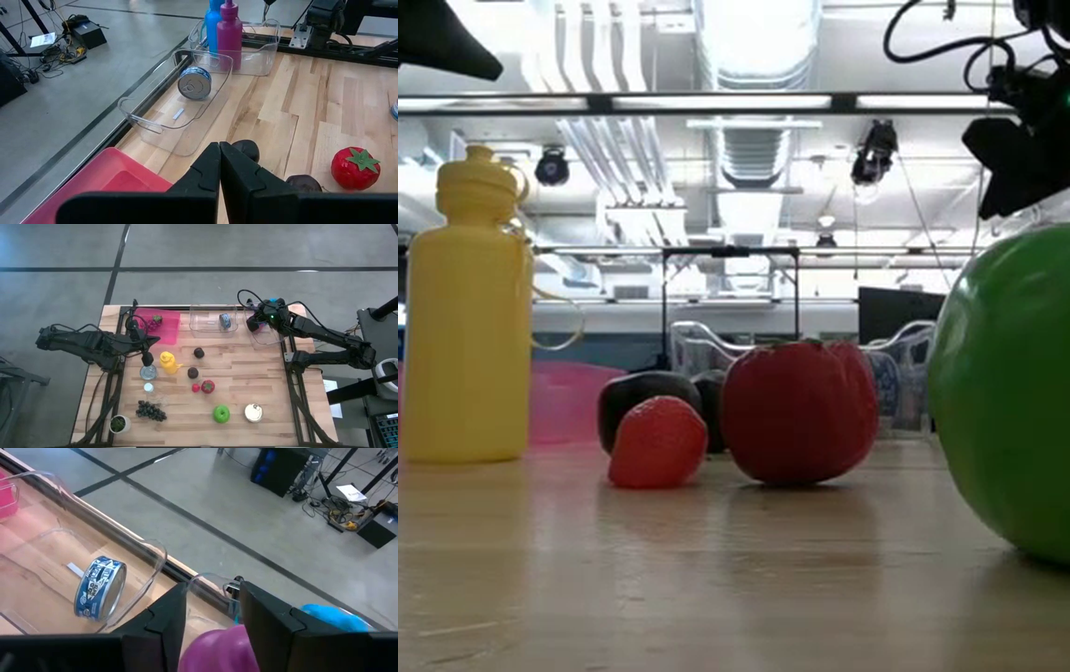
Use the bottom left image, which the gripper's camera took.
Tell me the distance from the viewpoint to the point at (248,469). Maybe 2.68 metres.
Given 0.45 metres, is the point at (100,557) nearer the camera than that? yep
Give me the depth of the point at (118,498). The point at (118,498) sits about 1.72 metres away.
